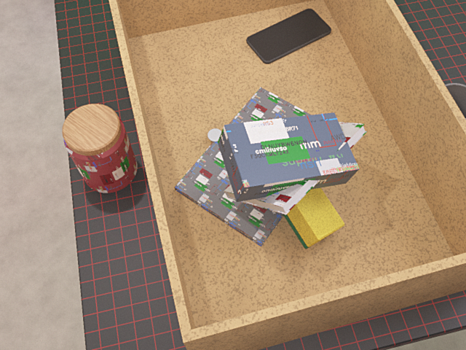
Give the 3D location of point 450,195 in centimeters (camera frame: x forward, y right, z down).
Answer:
(69.1, 29.8, 2.8)

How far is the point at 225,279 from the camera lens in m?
0.71

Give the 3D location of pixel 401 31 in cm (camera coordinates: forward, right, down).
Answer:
(71.3, 23.8, -20.2)

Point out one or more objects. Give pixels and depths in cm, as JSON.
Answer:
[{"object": "coin", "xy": [214, 135], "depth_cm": 80.9}, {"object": "box", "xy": [285, 154], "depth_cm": 64.3}]

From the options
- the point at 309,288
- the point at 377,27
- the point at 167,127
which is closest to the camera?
the point at 309,288

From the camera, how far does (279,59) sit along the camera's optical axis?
901 mm

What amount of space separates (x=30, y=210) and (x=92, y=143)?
114.0 centimetres

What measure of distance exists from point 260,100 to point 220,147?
0.687 feet

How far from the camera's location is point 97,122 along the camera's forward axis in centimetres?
69.4

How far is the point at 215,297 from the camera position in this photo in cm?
69.7

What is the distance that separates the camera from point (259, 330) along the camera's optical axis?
1.829 feet

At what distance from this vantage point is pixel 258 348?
65.8 centimetres

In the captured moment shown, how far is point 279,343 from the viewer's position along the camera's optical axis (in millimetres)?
668

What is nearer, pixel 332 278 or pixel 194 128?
pixel 332 278

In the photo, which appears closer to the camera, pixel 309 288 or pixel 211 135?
pixel 309 288

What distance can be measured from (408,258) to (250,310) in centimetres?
23.9

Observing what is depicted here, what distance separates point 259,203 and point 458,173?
0.860 feet

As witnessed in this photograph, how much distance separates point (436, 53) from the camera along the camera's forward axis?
0.91 metres
